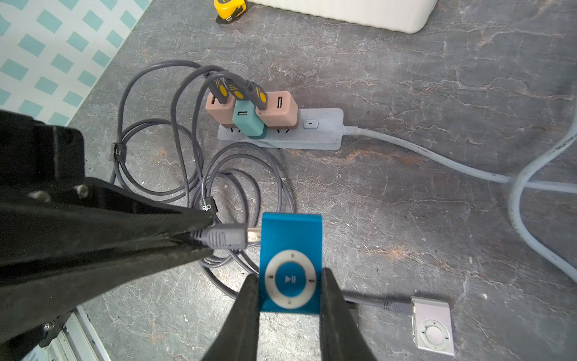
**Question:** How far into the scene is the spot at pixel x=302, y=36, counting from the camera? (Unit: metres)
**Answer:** Estimated at 0.324 metres.

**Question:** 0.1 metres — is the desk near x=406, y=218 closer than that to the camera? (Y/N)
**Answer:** N.

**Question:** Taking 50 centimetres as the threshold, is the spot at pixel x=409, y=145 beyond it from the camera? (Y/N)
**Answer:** N.

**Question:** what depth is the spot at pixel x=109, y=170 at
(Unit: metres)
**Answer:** Roughly 0.386 metres from the viewpoint.

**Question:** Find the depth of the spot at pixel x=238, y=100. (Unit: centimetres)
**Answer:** Approximately 23.5 centimetres.

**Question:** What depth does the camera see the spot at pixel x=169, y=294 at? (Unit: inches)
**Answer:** The camera is 11.1 inches from the spot at pixel x=169, y=294.

